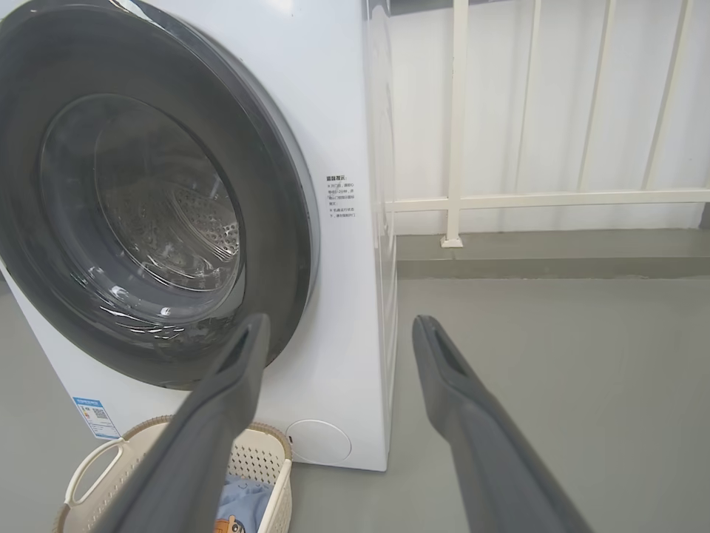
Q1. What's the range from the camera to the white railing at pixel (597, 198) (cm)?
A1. 120.8 cm.

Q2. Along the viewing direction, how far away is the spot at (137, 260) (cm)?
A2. 53.1 cm.

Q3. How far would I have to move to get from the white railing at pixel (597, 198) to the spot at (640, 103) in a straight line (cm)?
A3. 27.7 cm.

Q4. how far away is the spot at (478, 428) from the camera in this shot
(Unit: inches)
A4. 2.8 in.

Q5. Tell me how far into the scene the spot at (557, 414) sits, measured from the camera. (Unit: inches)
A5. 27.5 in.

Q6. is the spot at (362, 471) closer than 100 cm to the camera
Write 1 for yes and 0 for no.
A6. 1

